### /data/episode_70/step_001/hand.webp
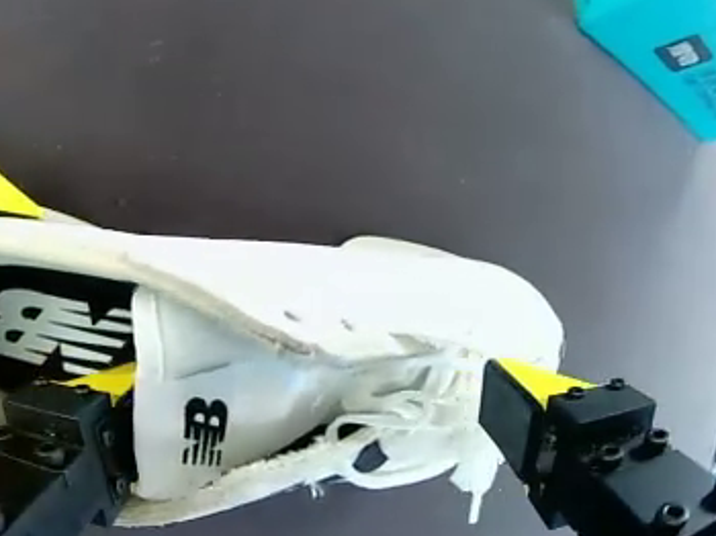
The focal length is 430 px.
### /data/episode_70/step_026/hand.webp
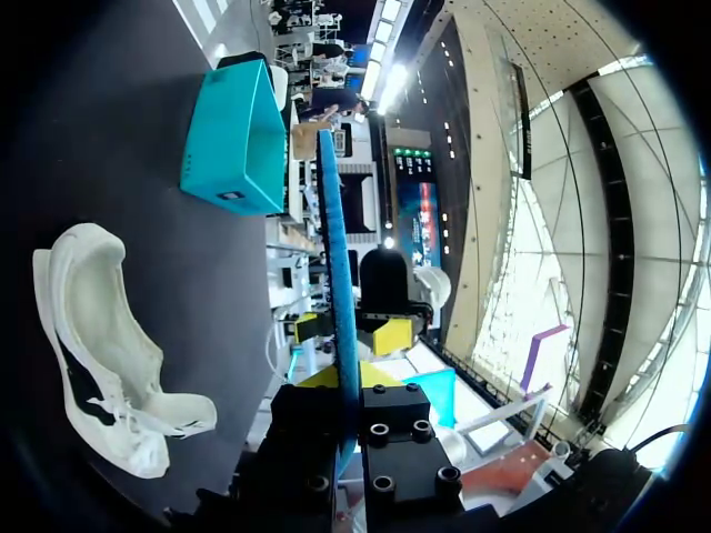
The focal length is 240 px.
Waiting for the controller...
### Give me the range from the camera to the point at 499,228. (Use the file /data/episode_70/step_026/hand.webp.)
Around 5.113 m

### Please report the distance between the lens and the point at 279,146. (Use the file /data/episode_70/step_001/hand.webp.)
Around 0.188 m

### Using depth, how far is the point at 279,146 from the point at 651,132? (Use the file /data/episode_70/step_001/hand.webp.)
Around 0.407 m

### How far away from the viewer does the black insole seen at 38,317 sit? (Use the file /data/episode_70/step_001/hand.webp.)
Around 0.109 m

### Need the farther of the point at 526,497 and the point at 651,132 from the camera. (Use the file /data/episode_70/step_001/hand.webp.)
The point at 651,132

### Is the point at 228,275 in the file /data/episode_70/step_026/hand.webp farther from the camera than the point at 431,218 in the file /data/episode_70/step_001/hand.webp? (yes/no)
Yes

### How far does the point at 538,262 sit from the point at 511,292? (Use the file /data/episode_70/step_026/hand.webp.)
Around 1.012 m

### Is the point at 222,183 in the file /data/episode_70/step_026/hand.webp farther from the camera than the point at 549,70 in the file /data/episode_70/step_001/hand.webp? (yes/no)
Yes

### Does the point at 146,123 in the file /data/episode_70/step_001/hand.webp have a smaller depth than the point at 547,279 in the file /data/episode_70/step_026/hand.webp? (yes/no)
Yes

